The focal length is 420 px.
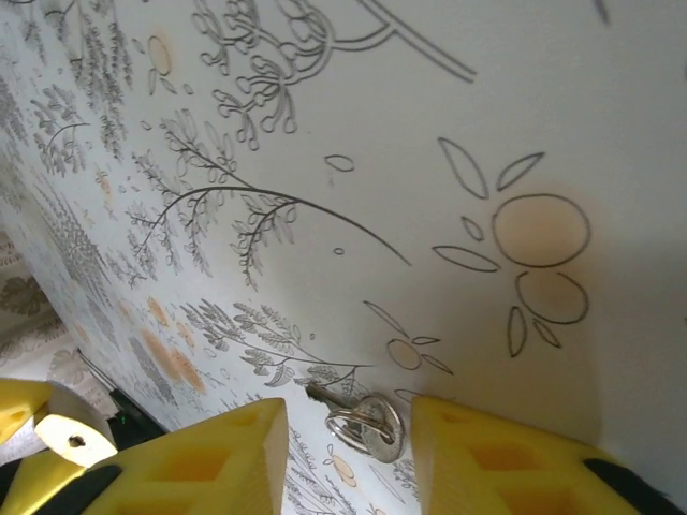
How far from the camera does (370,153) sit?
6.9 centimetres

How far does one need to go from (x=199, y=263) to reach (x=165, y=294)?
0.056 metres

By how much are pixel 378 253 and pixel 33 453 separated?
0.888ft

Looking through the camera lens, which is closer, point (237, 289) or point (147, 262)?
point (237, 289)

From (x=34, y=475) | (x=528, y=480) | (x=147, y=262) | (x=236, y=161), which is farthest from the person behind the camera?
(x=34, y=475)

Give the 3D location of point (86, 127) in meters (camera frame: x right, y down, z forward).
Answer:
(-0.099, -0.049, 0.157)

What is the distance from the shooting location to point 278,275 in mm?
109

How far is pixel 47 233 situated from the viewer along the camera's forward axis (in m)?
0.337

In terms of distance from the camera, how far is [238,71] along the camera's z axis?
3.24 inches

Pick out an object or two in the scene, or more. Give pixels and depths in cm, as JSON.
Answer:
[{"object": "key", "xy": [364, 420], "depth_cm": 11.2}]

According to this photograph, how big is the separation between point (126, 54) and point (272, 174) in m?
0.059

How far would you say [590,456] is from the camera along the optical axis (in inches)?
2.54

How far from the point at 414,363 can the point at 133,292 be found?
0.193 m

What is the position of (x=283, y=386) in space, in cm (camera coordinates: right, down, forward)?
(-2.1, 4.4, 14.3)

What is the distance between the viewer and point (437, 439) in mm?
75

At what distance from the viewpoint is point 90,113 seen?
0.147 m

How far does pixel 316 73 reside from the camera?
0.069 m

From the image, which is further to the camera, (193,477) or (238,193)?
(238,193)
